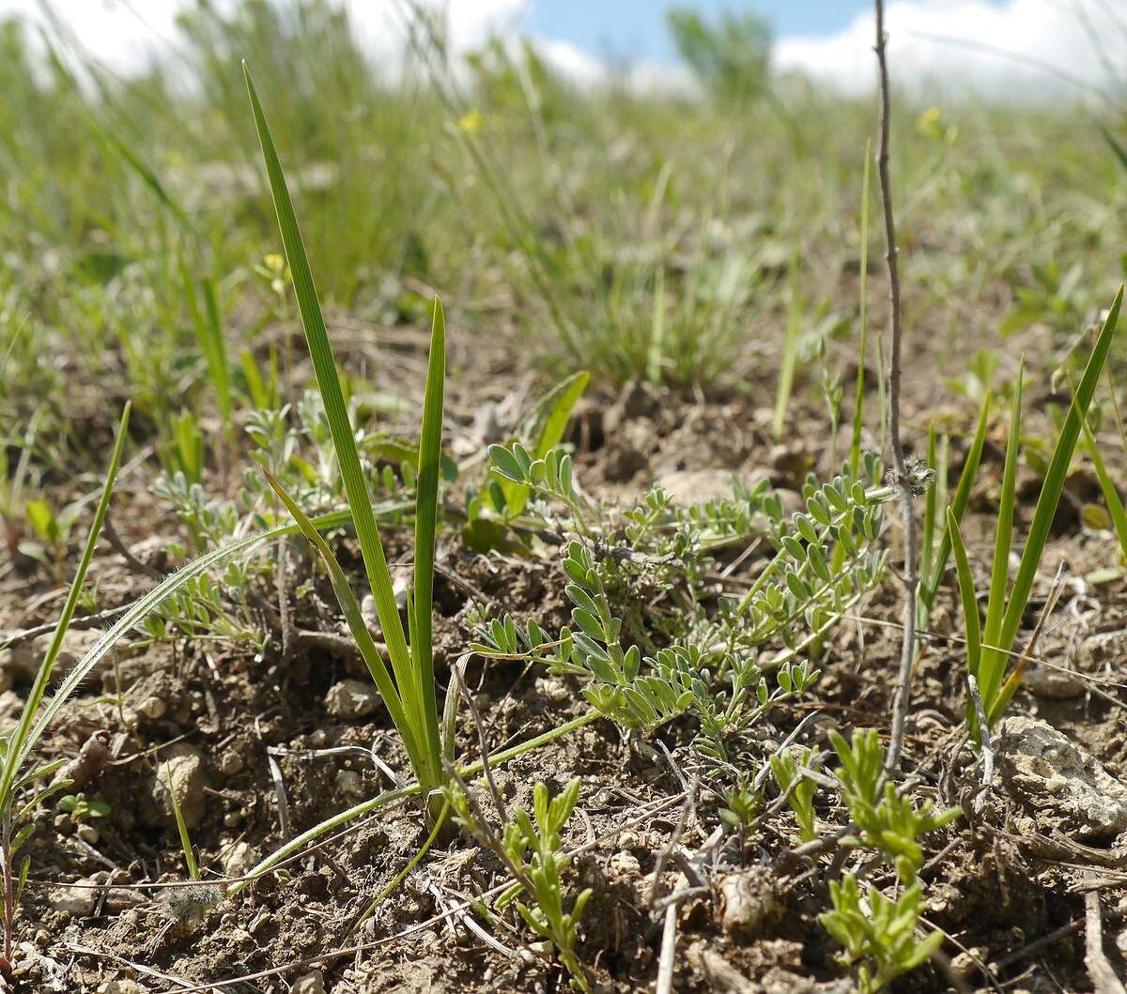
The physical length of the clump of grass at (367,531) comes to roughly 17 centimeters.
